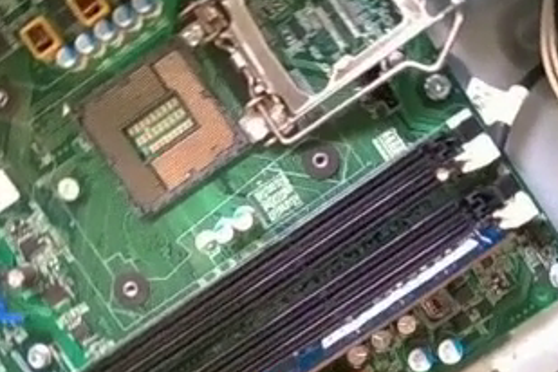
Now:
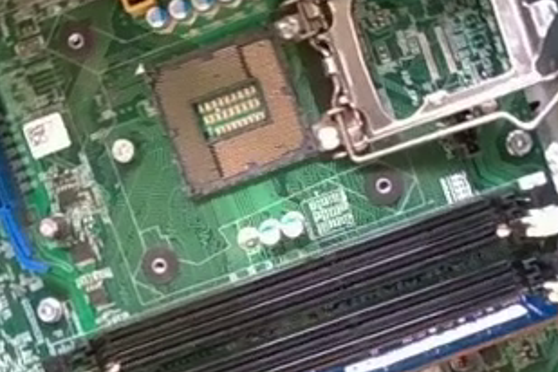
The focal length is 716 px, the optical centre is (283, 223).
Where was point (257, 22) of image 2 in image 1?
[163, 37]
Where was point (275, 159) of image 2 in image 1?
[212, 161]
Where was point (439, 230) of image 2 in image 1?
[382, 188]
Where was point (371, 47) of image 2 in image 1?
[275, 33]
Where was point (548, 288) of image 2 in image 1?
[497, 216]
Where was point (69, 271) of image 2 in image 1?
[48, 315]
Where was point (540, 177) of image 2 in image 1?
[465, 114]
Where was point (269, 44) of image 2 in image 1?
[179, 54]
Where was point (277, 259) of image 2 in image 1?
[238, 254]
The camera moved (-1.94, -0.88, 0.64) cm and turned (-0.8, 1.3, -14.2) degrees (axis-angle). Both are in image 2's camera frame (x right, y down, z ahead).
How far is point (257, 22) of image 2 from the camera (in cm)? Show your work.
In image 1: (163, 37)
Lens distortion: small
With the camera's turn undone = (163, 37) rotated by (0.8, -1.3, 14.2) degrees = (197, 0)
Shift in x = 197 - 257 = -60 px
Pixels from centre = 197 - 283 = -86 px
Depth = (focal length * move right - pixels from centre * move ahead) / shift = (716 * (-1.94) - (-86) * 0.64) / (-60) = (-1389.04 - (-55.04)) / (-60) = -1334 / (-60) = 22.2 cm
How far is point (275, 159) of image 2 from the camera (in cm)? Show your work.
In image 1: (212, 161)
Lens distortion: small
With the camera's turn undone = (212, 161) rotated by (0.8, -1.3, 14.2) degrees = (214, 133)
Shift in x = 214 - 275 = -61 px
Pixels from centre = 214 - 283 = -69 px
Depth = (focal length * move right - pixels from centre * move ahead) / shift = (716 * (-1.94) - (-69) * 0.64) / (-61) = (-1389.04 - (-44.16)) / (-61) = -1344.88 / (-61) = 22.0 cm
